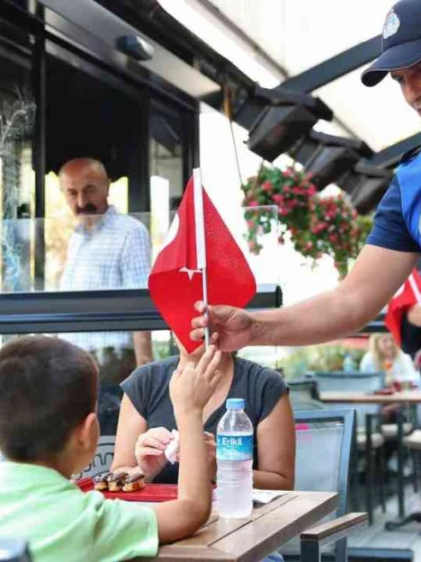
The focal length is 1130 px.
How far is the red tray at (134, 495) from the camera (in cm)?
239.1
